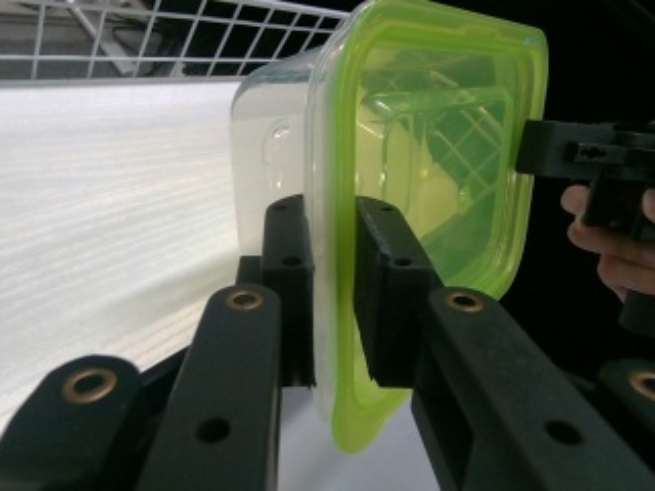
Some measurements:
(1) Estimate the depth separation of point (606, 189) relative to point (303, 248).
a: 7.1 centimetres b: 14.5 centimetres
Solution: b
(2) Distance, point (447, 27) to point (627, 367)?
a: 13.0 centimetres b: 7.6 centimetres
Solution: a
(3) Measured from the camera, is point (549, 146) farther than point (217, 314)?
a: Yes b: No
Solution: a
